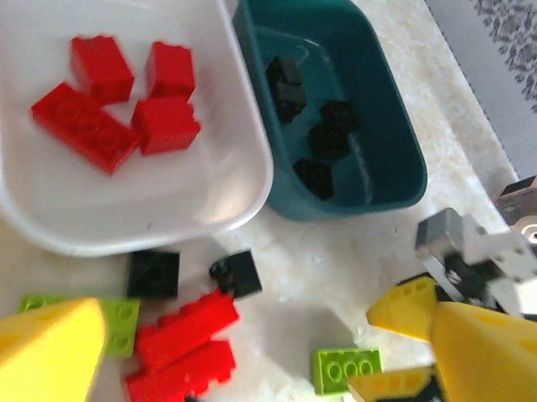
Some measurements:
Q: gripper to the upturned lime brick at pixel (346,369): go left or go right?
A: Right, judging by the image.
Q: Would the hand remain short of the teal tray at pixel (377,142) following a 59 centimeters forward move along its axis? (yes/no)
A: No.
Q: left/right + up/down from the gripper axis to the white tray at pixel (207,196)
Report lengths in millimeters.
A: It's 48 millimeters left and 58 millimeters down in the gripper's frame.
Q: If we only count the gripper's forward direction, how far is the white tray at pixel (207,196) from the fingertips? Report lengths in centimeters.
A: I'd say 18.5 centimeters.
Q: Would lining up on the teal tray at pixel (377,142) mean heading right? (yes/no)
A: Yes.
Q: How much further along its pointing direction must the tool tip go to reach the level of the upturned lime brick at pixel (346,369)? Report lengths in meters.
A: Around 0.120 meters to go.
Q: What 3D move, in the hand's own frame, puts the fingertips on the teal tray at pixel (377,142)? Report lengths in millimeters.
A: The fingertips will meet the teal tray at pixel (377,142) after a gripper-frame move of 117 millimeters right, 47 millimeters down and 288 millimeters forward.
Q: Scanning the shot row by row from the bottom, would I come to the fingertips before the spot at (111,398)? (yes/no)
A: No.
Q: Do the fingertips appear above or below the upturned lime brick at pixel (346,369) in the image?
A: The fingertips appear above the upturned lime brick at pixel (346,369) in the image.
